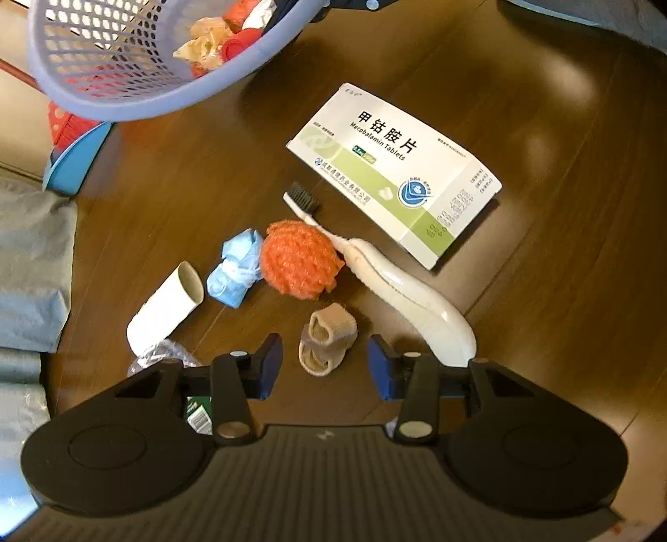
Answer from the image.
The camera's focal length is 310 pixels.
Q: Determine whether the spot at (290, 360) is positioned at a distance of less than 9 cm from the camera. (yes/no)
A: no
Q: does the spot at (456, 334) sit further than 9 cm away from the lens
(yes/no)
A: yes
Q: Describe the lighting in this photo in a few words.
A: Dim indoors, with soft floor reflections.
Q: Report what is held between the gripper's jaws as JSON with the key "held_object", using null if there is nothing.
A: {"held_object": null}
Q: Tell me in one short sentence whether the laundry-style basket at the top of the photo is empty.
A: No, there are colourful items in it.
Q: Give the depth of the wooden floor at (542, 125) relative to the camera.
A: The range from the camera to the wooden floor at (542, 125) is 17.4 cm.
